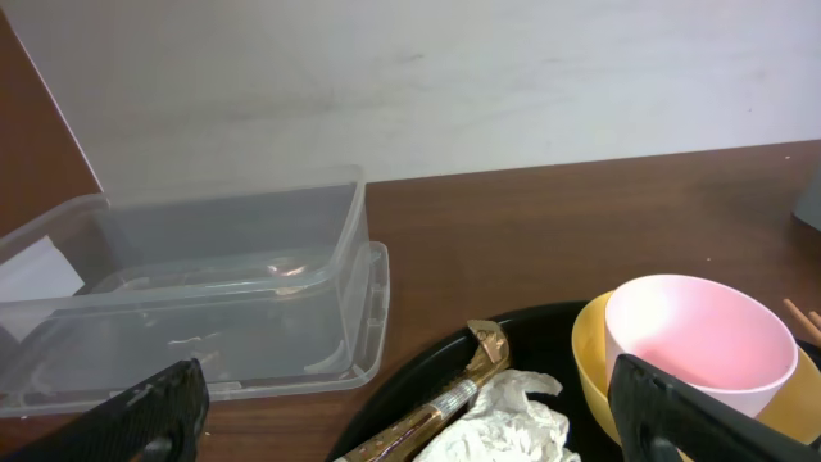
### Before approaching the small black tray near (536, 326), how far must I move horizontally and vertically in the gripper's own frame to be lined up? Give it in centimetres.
10 centimetres to the right, then 13 centimetres down.

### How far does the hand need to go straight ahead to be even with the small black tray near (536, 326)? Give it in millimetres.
184 millimetres.

